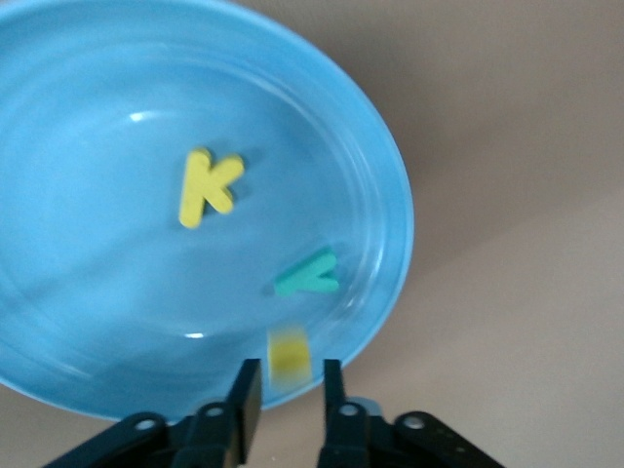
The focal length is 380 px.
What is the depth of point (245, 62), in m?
0.132
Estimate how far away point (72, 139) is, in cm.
14.1
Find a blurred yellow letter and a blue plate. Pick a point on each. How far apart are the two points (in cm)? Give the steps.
Blurred yellow letter: pixel (290, 352), depth ≈ 19.7 cm
Blue plate: pixel (87, 323), depth ≈ 17.9 cm
Difference in the image plane ≈ 9.8 cm
Depth difference = 19.7 - 17.9 = 1.8 cm
Distance = √(difference in the image plane² + depth difference²) = √(9.8² + 1.8²) = 10.0 cm
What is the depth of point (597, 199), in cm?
20.9
